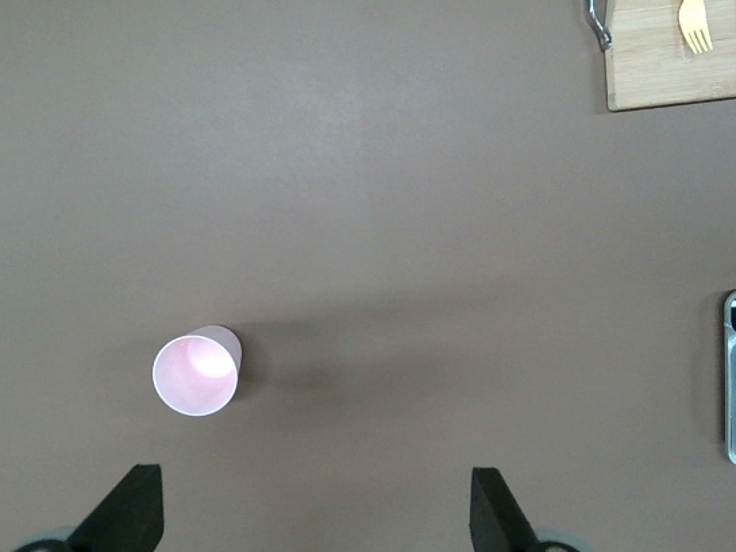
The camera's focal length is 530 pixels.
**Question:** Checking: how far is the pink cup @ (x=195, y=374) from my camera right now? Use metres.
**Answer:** Somewhere near 0.530 metres.

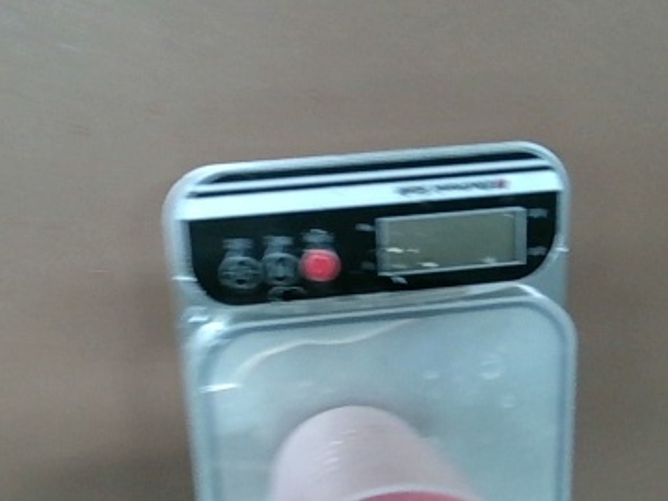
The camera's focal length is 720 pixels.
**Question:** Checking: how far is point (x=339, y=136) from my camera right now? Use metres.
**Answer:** Somewhere near 0.281 metres.

